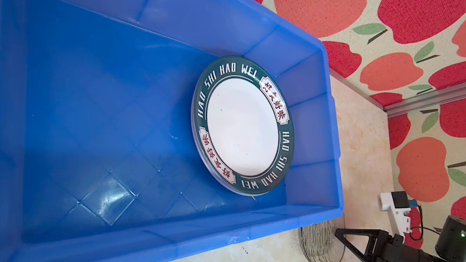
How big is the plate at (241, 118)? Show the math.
Actual span: about 17.7 cm
Opposite edges: (211, 63), (271, 189)
Span in the image = sqrt((271 - 211)^2 + (189 - 63)^2) = 140 px
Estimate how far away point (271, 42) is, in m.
0.324
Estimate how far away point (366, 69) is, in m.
0.621
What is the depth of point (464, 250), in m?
0.352
